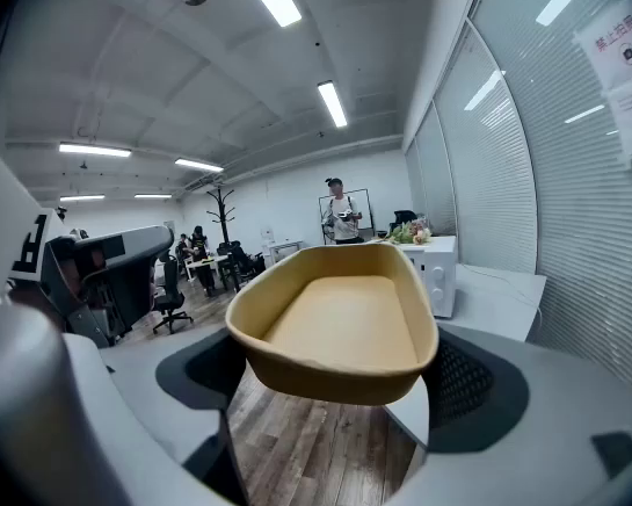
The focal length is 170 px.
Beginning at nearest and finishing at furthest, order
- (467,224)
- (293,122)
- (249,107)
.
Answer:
(467,224)
(249,107)
(293,122)

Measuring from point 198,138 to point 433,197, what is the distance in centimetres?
547.6

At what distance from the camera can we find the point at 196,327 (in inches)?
94.90

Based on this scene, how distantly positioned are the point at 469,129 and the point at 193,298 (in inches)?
220.56

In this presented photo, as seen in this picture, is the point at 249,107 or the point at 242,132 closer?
the point at 249,107

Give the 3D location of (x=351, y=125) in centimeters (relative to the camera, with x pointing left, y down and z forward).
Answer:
(-83.8, -310.9, 363.2)

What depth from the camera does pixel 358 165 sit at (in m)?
4.07

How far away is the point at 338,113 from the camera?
2422 millimetres

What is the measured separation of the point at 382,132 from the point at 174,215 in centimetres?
801.9

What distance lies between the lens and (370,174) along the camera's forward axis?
4.03 metres

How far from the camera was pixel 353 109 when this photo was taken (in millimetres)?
3231

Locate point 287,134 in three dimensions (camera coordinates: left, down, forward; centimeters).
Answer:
(84.9, -326.6, 424.8)

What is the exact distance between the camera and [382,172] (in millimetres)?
3916

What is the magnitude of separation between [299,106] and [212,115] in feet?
6.41

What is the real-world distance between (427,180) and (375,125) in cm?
217.1

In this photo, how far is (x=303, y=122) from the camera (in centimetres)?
382.9

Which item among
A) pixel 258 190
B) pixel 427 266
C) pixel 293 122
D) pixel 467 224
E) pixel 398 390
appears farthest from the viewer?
pixel 258 190

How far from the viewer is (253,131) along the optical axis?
3922 mm

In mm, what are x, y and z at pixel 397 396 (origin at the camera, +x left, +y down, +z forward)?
(-41, 76, 72)

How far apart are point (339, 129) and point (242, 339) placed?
476.1 cm

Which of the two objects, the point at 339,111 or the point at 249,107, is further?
the point at 249,107

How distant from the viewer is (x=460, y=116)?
1.01 meters

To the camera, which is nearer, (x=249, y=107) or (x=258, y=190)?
(x=249, y=107)
